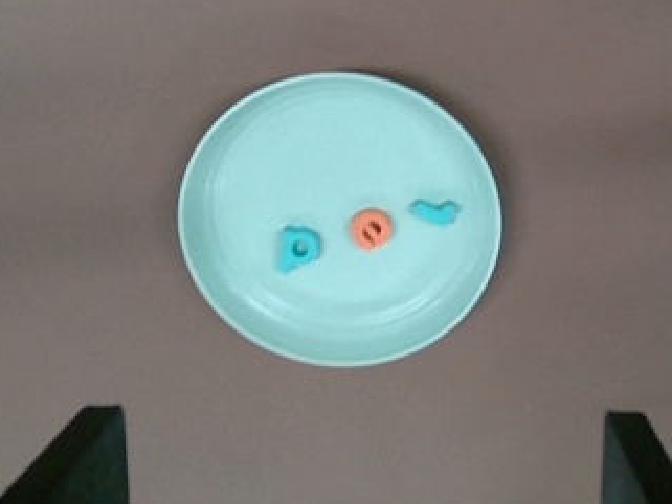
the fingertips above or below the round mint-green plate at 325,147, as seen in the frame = Below
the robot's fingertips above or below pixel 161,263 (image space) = Below
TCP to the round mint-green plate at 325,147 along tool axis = 34.2 centimetres
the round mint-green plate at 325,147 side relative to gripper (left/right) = Left
